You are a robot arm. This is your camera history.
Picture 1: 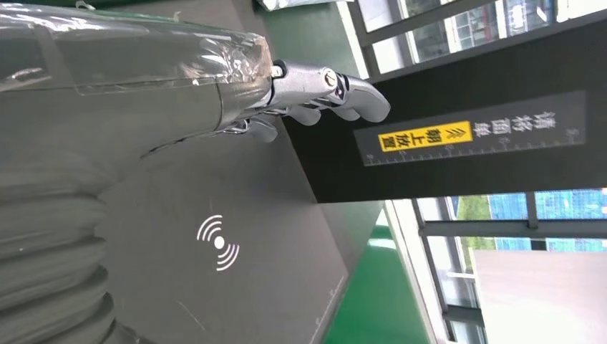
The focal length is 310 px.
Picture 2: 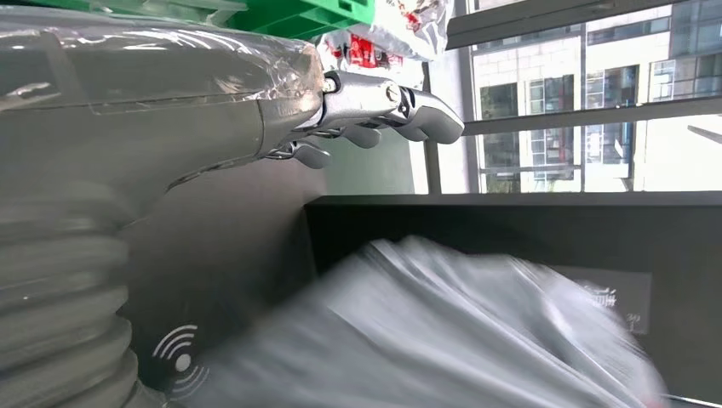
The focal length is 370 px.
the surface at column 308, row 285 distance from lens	0.385 m.
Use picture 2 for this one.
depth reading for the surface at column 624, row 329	0.251 m.
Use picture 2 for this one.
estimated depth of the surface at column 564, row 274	0.261 m.
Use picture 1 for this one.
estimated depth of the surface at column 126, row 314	0.213 m.
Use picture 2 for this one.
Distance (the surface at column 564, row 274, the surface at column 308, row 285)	0.238 m.
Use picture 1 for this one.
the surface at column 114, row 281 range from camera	0.210 m.
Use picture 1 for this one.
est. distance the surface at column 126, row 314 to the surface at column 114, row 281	0.026 m.
